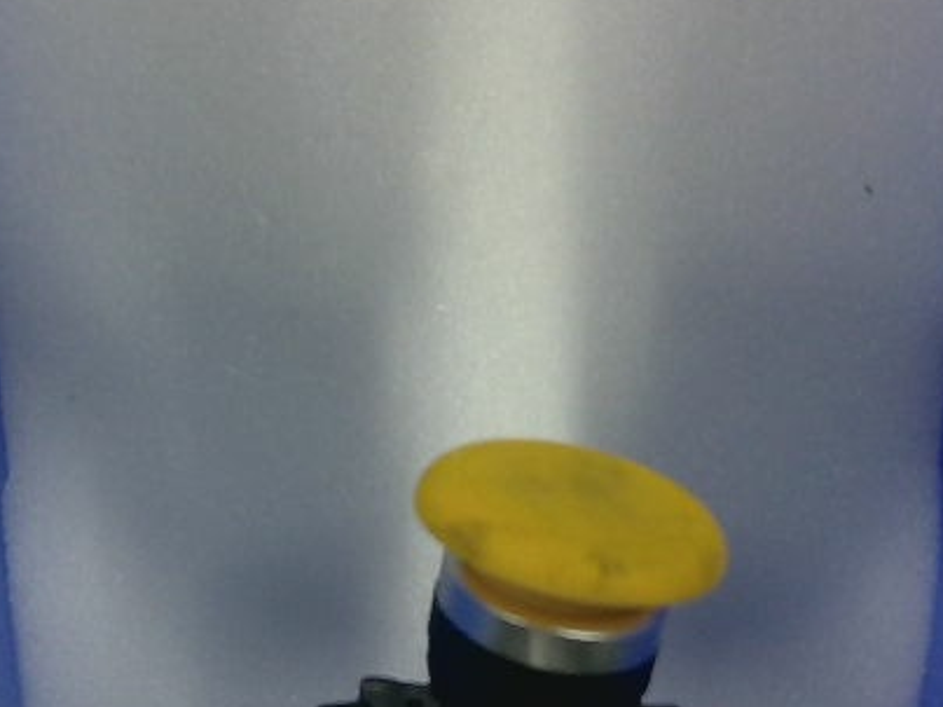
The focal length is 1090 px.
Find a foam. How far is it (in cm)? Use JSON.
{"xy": [394, 141], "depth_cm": 18.3}
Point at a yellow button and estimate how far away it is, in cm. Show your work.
Position in the image: (581, 530)
Edge pixels: (427, 529), (719, 529)
Apparent size = 719 − 427 = 292 px
True size ≈ 4.0 cm
Distance = focal length × true size ÷ apparent size = 1090 × 4.0 ÷ 292 = 14.9 cm
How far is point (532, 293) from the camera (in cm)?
19.0
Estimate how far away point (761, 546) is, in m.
0.20
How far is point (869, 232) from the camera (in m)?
0.19
